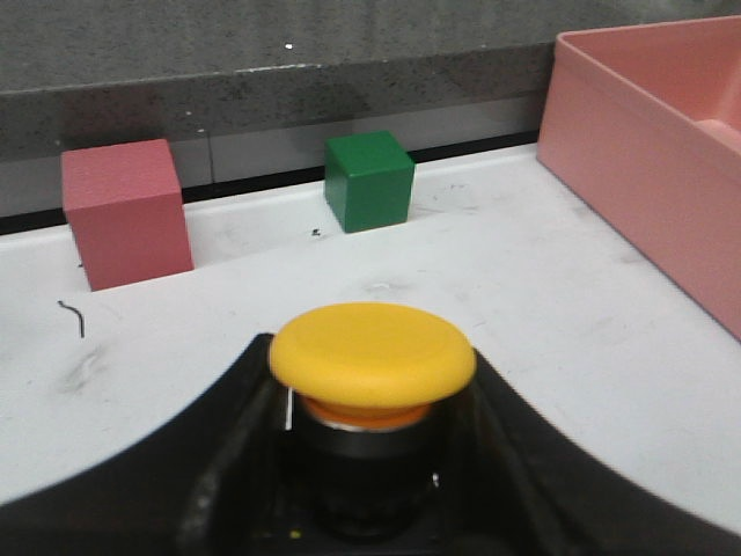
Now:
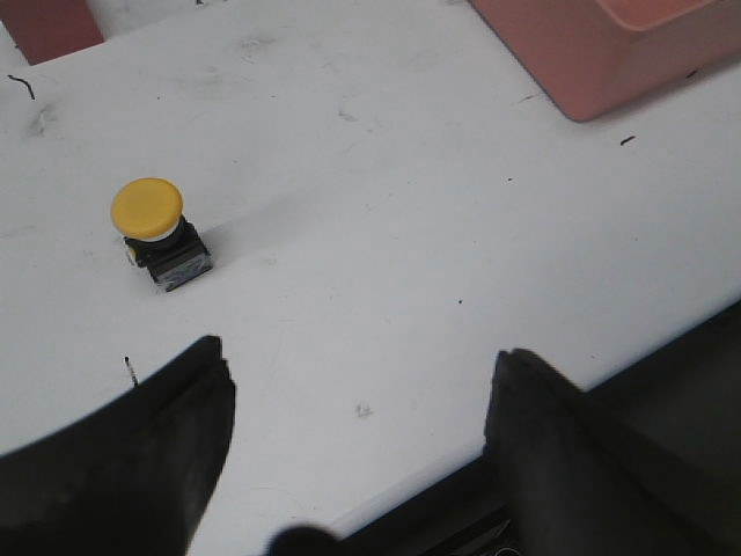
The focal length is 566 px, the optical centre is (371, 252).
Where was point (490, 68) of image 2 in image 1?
[708, 351]
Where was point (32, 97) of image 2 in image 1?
[82, 335]
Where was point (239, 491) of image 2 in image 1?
out of view
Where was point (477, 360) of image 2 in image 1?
out of view
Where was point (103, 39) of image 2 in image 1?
[193, 266]
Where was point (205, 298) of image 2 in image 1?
out of view
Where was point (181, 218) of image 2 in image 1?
out of view
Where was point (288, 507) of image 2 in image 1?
out of view
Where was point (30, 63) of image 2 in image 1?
[93, 287]
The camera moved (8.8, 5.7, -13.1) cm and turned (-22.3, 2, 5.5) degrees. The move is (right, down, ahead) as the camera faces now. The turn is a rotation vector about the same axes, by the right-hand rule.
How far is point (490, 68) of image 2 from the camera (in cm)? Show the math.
In image 1: (708, 351)
Lens distortion: small
Without the rotation = (708, 351) rotated by (22.3, -2, -5.5) degrees = (685, 96)
Disparity in x = 685 − 490 = 195 px
Pixels from centre = 685 − 371 = 314 px
Depth = (focal length × move right − pixels from centre × move ahead) ÷ disparity = (566 × 8.8 − 314 × (-13.1)) ÷ 195 = (4980.8 − (-4113.4)) ÷ 195 = 9094.2 ÷ 195 = 46.6 cm
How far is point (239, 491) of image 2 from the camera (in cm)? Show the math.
In image 1: out of view, so can't triangulate
Depth ≈ 31.7 cm
